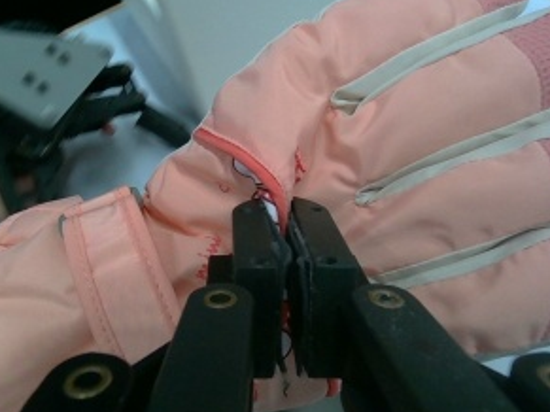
Operator: Less than 2.9 inches from the camera: is that where the pink glove at pixel (369, 161) is? Reply YES or NO.
Robot: NO
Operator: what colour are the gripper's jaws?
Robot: the gripper's jaws are black.
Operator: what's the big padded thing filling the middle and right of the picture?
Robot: a pink glove
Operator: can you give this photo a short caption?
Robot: robot gripper pinching a torn pink glove
